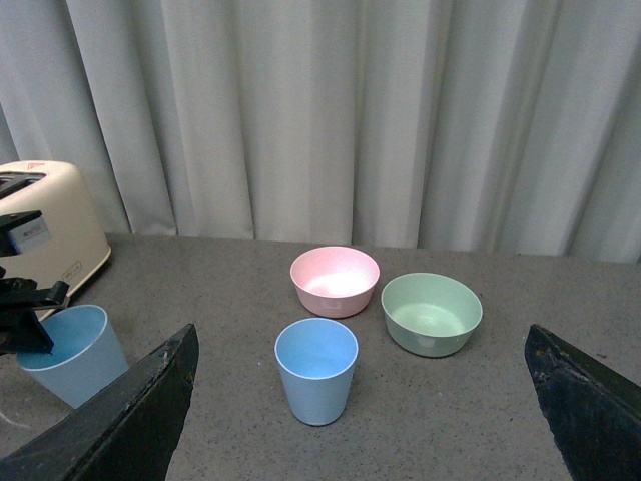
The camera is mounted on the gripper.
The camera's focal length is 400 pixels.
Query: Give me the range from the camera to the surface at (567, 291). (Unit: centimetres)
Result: Estimated at 56.9 centimetres.
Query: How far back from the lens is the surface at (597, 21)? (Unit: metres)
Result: The surface at (597, 21) sits about 0.503 metres away.
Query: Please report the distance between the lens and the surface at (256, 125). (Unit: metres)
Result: Somewhere near 0.608 metres.
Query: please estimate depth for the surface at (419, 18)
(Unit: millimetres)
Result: The depth is 502 millimetres.
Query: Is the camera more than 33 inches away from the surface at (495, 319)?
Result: No.
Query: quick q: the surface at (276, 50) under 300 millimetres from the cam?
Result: No.
